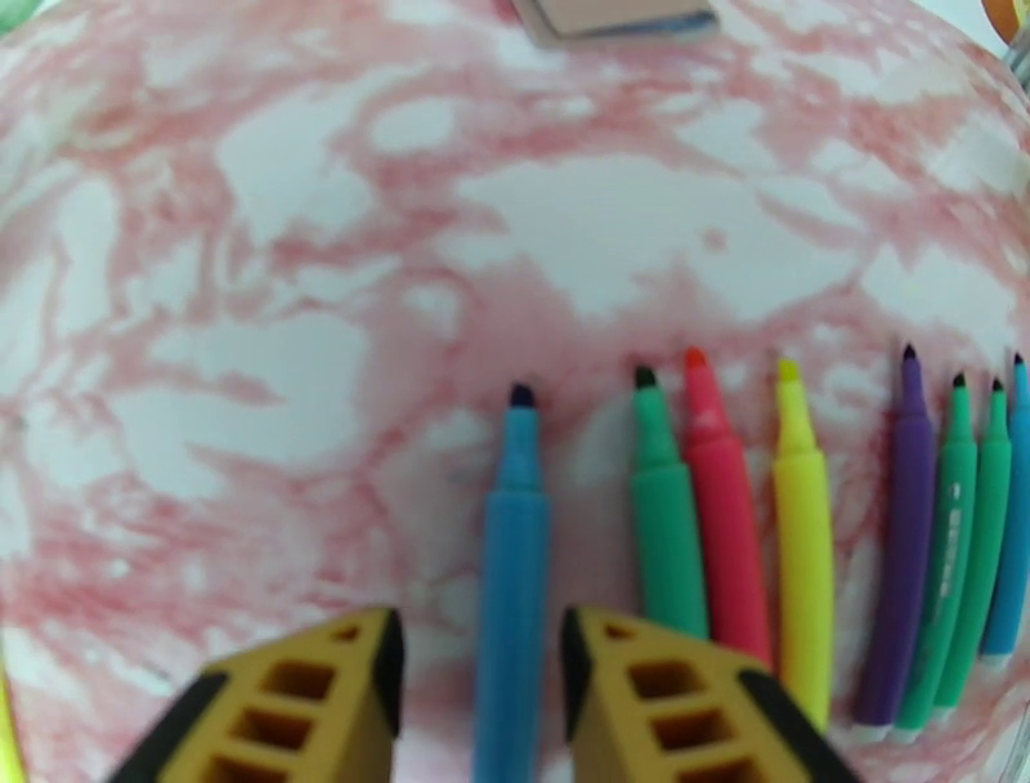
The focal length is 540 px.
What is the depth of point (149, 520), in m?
0.128
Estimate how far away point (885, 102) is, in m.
0.171
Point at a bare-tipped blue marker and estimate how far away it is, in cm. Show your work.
Location: (513, 568)
Endpoints: (481, 582), (546, 585)
Apparent size = √((546 − 481)² + (585 − 582)²) = 65 px
Physical size ≈ 1.5 cm
Distance = focal length × physical size / apparent size = 540 × 1.5 / 65 = 12.5 cm
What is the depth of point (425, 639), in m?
0.119
